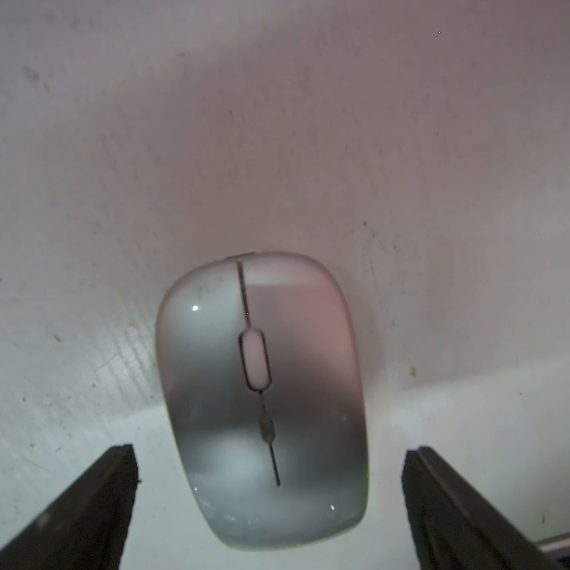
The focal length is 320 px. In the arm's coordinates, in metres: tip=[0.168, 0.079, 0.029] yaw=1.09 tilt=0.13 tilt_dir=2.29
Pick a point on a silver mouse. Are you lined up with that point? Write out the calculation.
Silver mouse: pixel (255, 339)
Spot straight below the gripper: (279, 462)
Gap right in the image ≈ -0.006 m
Gap up in the image ≈ 0.036 m
Image right, in the arm's axes = (cos(yaw), sin(yaw)) = (cos(1.09), sin(1.09)) = (0.462, 0.887)
Image up, in the arm's axes = (-sin(yaw), cos(yaw)) = (-0.887, 0.462)
Move = gap right × image right + gap up × image up = -0.006 × (0.462, 0.887) + 0.036 × (-0.887, 0.462) = (-0.035, 0.011) m
New position = tip + move = (0.168, 0.079) + (-0.035, 0.011) = (0.133, 0.090) m
Distance to move = √((-0.035)² + 0.011²) = 0.037 m
Lined up (within 0.02 m)? 0.037 ≥ 0.02, so no
